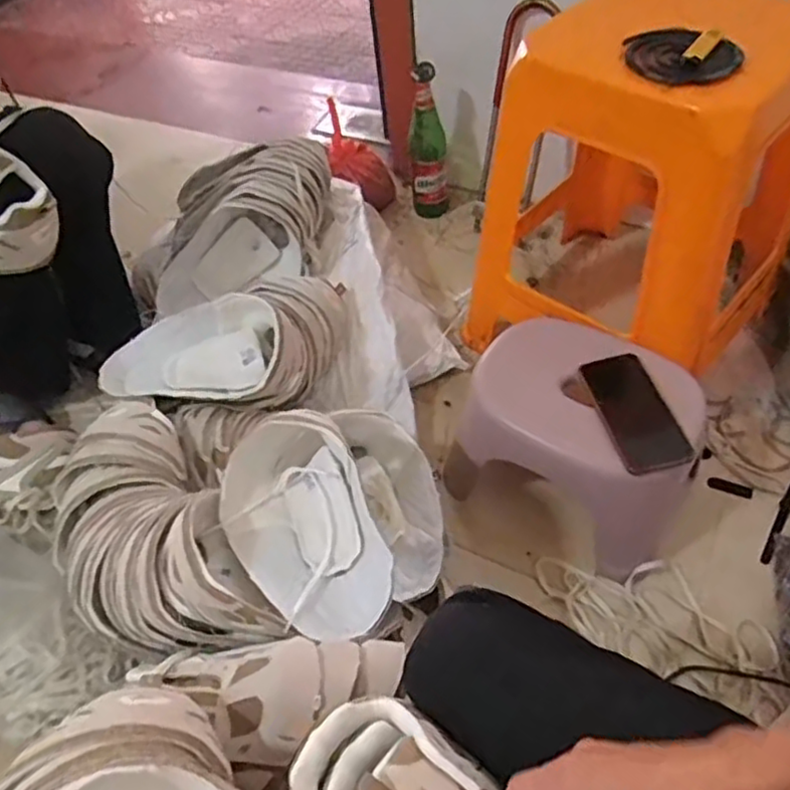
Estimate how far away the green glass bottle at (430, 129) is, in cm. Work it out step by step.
Opposite edges: (424, 60), (429, 218)
Physical size ≈ 29.3 cm
Size in pixels = √((429 - 424)² + (218 - 60)²) = 158 px
Focal length ≈ 680 px
Depth = focal length · physical size / size in pixels = 680 · 29.3 / 158 = 126.1 cm
